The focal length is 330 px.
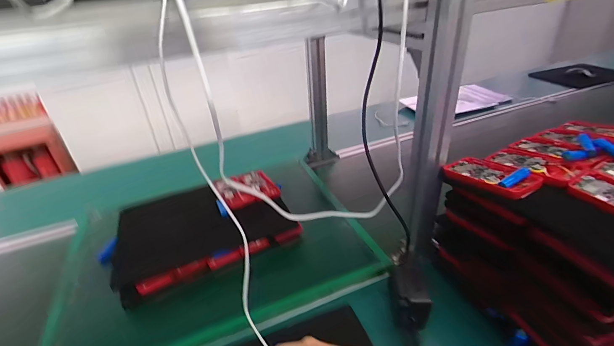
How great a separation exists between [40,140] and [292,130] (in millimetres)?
1694

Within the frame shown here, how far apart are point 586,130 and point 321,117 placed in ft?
1.871

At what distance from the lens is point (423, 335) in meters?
0.526

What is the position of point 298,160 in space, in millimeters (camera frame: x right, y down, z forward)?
(-25, -37, 981)

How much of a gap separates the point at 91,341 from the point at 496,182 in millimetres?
671

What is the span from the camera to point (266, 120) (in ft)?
5.653

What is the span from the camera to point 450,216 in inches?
21.57

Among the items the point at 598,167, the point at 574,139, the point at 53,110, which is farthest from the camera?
the point at 53,110

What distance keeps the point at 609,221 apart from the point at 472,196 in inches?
5.95

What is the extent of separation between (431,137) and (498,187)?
0.375 ft

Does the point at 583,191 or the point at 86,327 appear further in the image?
the point at 86,327

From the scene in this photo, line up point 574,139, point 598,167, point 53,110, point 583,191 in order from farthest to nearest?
1. point 53,110
2. point 574,139
3. point 598,167
4. point 583,191

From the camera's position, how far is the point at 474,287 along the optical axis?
53.5 centimetres

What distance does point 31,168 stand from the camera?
1866 mm

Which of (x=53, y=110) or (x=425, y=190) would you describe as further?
(x=53, y=110)

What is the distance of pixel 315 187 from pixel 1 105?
1.987 meters

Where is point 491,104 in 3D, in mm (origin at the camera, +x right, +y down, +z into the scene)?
(730, -272, 1285)

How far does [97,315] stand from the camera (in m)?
0.554

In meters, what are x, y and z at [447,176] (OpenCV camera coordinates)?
(0.222, 0.006, 0.516)

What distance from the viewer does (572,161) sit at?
470mm

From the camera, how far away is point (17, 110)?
1833 mm

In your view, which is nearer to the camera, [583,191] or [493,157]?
[583,191]

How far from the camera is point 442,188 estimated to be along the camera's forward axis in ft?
1.748
